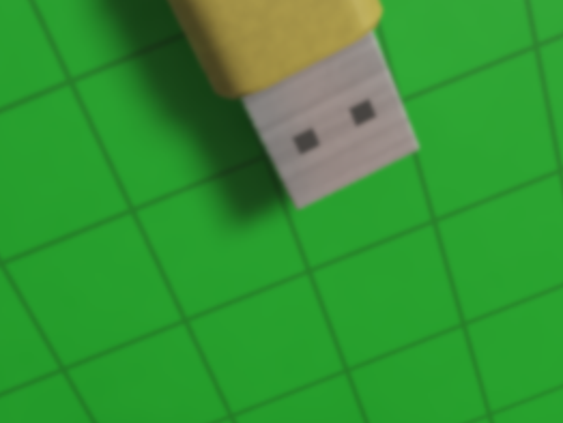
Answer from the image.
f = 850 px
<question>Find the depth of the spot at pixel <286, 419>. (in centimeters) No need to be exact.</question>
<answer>approximately 9 centimeters</answer>
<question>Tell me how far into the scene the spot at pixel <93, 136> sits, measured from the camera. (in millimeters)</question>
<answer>approximately 75 millimeters</answer>
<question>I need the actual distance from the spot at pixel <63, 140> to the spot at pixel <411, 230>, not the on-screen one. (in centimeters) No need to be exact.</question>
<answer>approximately 4 centimeters</answer>
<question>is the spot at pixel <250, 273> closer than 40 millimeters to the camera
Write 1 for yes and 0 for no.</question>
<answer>0</answer>
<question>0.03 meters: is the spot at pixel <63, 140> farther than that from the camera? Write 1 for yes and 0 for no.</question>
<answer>1</answer>
